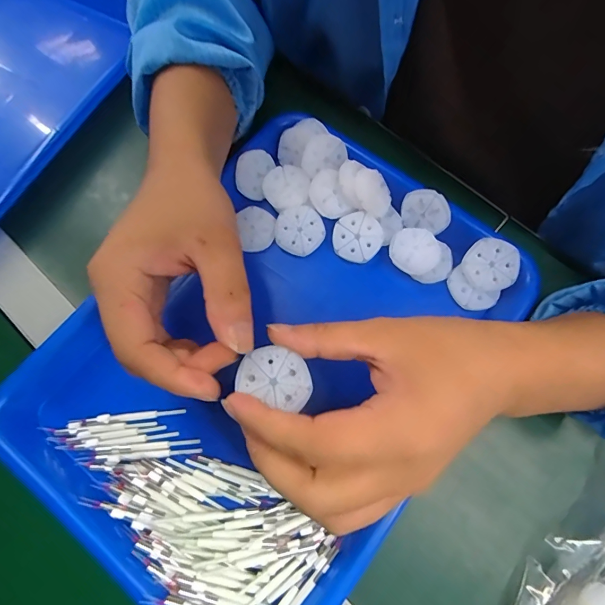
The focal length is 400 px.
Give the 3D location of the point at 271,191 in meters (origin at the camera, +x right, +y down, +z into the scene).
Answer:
(-0.025, -0.089, 0.318)

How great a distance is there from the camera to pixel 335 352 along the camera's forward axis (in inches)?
8.10

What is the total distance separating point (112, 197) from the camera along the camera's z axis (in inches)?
13.48

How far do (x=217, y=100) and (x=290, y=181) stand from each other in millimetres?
79

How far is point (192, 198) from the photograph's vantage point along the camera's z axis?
21.9 centimetres

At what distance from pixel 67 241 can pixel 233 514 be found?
0.822 feet

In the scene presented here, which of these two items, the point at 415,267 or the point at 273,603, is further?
the point at 415,267

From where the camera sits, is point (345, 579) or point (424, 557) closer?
point (345, 579)

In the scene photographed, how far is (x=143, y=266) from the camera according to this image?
0.656 feet

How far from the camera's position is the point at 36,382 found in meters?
0.270

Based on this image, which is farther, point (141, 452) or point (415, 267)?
point (415, 267)

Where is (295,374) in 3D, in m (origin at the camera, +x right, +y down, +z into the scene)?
(-0.004, 0.038, 0.207)

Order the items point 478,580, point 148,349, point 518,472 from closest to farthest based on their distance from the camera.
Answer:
point 148,349
point 478,580
point 518,472

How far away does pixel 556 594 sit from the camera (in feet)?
0.783

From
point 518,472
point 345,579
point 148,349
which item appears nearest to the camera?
point 148,349

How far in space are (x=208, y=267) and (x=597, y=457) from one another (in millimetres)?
291

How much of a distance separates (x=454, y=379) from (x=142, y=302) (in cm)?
16.1

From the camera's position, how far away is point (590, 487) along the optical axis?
267mm

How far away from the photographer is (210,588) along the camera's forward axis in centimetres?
23.2

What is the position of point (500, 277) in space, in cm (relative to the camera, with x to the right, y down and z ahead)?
(14.4, -1.8, 29.0)

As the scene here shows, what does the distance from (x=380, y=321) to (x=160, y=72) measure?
0.221 metres

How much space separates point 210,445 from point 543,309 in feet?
0.816

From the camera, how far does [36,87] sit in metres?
0.370
